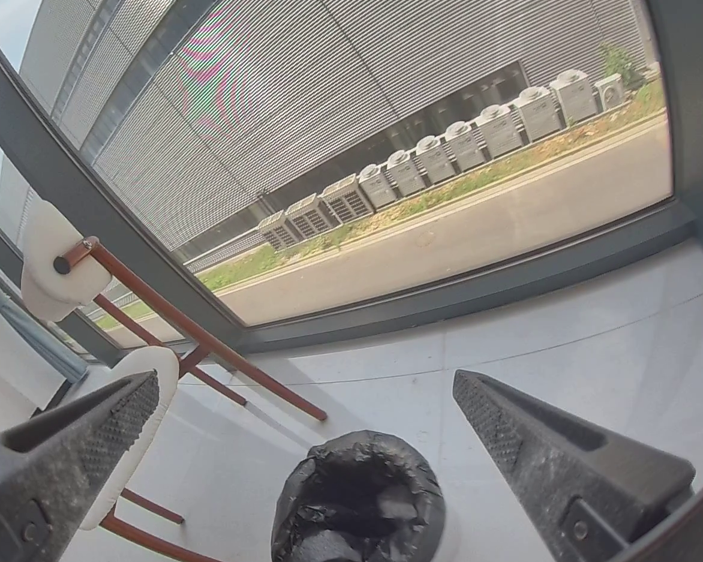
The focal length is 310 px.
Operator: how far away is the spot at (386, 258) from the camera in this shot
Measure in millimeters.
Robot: About 821 mm from the camera.
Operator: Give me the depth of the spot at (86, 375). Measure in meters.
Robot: I'd say 2.131 m.
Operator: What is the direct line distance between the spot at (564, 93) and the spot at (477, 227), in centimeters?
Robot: roughly 33.9 cm
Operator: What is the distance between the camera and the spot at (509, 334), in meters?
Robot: Roughly 0.685 m from the viewpoint.
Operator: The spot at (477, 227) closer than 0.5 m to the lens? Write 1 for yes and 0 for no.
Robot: 0
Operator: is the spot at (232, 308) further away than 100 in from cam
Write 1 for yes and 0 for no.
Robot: 0
